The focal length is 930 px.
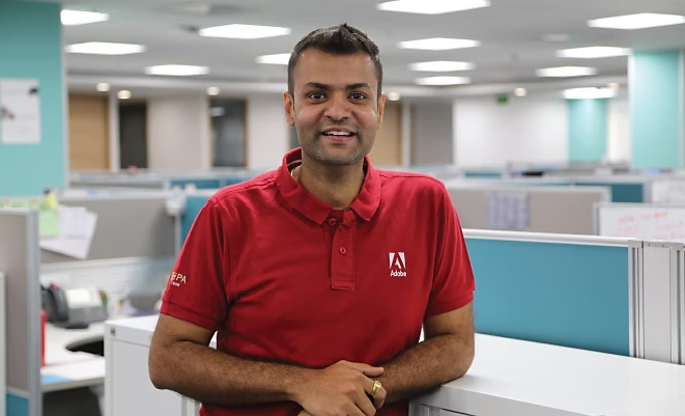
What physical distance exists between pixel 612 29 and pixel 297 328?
7.69 metres

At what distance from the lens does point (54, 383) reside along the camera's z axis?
2973 millimetres

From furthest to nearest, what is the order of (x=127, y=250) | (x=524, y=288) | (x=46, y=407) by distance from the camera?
1. (x=127, y=250)
2. (x=46, y=407)
3. (x=524, y=288)

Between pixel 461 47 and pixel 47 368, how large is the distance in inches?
298

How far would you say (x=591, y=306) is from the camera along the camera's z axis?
1986 millimetres

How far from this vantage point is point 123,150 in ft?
50.6

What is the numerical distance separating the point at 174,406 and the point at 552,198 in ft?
8.37

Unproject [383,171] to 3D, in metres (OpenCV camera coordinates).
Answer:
(0.07, -0.07, 1.69)

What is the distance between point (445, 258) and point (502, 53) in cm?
953

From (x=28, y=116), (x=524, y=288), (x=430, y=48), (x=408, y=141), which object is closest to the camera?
(x=524, y=288)

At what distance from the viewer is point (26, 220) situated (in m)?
3.09

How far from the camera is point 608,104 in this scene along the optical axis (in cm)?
1738

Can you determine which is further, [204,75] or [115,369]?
[204,75]

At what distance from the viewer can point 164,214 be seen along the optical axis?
4289 mm

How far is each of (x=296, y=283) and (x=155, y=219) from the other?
112 inches

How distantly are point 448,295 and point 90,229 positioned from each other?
2666 mm

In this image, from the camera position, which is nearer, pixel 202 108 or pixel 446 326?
pixel 446 326

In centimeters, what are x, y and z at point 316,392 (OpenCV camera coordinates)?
(-4, 29, 146)

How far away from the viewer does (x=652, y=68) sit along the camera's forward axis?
10.6m

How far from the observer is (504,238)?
2160 millimetres

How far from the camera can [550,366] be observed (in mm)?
1792

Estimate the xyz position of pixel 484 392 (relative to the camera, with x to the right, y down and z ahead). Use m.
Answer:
(0.24, 0.32, 1.60)
